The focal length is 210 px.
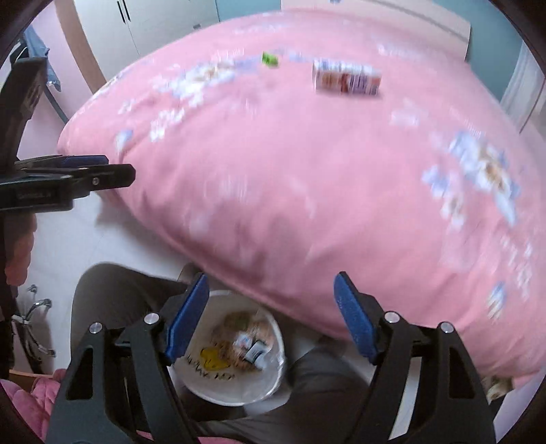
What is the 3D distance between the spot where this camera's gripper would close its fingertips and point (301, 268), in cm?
7.9

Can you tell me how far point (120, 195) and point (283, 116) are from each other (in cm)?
29.3

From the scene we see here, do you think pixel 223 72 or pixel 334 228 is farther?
pixel 223 72

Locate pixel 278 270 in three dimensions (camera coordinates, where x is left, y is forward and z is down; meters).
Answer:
(-0.008, 0.220, 0.049)

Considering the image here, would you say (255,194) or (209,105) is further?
(209,105)

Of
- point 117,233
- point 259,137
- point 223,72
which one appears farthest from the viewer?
point 117,233

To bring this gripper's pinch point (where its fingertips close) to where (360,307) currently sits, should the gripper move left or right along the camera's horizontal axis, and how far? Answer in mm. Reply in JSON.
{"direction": "right", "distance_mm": 38}

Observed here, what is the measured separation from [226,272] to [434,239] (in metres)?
0.261

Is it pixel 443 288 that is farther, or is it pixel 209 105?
pixel 209 105

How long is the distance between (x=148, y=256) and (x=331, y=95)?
33.07 inches

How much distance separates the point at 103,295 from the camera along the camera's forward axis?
0.267 metres

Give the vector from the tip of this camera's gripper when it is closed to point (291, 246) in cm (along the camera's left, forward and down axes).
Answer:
(-1.9, 7.0, -1.5)

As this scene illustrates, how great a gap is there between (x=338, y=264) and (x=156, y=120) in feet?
1.181

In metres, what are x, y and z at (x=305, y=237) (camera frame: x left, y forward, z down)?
(-0.032, 0.192, 0.012)

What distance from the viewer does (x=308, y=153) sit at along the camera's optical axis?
21.7 centimetres

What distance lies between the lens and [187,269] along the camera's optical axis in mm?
691

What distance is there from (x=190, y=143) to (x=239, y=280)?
0.198 m

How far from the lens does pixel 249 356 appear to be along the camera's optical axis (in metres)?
0.537

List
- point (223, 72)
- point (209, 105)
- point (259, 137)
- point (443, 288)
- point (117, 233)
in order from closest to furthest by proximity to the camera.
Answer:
point (443, 288), point (259, 137), point (209, 105), point (223, 72), point (117, 233)

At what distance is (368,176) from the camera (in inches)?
7.82

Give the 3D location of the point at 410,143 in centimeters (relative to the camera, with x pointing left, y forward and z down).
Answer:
(-18.8, 22.0, -10.8)

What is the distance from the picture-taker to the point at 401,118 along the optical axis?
252 mm

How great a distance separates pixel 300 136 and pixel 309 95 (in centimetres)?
11.8

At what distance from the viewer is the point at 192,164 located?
0.766ft

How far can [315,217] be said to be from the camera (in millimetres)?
190

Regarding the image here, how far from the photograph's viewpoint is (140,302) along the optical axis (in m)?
0.333

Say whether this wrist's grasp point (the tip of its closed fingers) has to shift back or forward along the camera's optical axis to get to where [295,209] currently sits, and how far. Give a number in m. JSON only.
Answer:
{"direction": "forward", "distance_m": 0.066}
